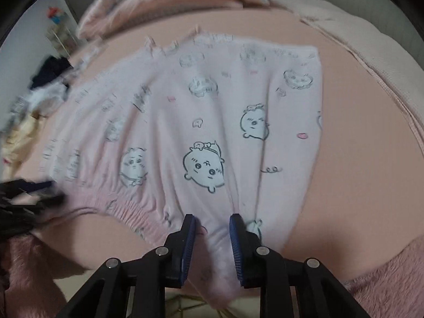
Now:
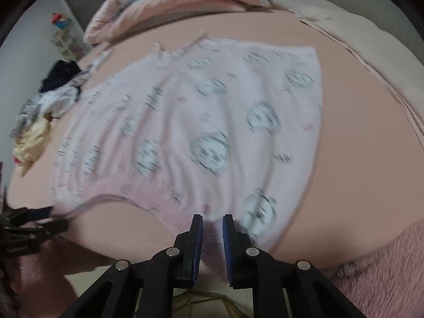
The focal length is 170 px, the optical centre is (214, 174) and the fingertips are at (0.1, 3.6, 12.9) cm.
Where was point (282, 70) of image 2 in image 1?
[281, 70]
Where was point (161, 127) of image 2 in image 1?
[148, 132]
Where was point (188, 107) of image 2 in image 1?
[178, 108]
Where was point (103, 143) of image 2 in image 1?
[86, 148]
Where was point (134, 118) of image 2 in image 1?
[120, 120]
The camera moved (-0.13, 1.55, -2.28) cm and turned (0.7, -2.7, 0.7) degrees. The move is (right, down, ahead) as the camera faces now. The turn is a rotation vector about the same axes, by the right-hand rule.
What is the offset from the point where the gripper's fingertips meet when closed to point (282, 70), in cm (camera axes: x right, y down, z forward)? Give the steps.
In image 1: (281, 70)
Lens distortion: too large to triangulate
Depth ≈ 21.2 cm
Right of the camera ≈ 10.6 cm
Down from the camera ≈ -16.2 cm
Offset = (right, down, depth) − fingertips = (10.6, -16.2, 21.2) − (0.1, 3.6, 12.9) = (10.5, -19.8, 8.3) cm
Between the fingers? no
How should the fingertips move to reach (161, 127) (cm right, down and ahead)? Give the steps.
In image 1: (148, 132)
Lens distortion: small
Without the rotation = (148, 132) rotated by (-0.7, 2.7, -0.7) degrees = (157, 136)
Parallax in y = 136 − 127 = 9 px, too small to triangulate
Depth ≈ 19.2 cm
Right of the camera ≈ -6.4 cm
Down from the camera ≈ -5.6 cm
Offset = (right, down, depth) − fingertips = (-6.4, -5.6, 19.2) − (0.1, 3.6, 12.9) = (-6.5, -9.2, 6.3) cm
Between the fingers? no
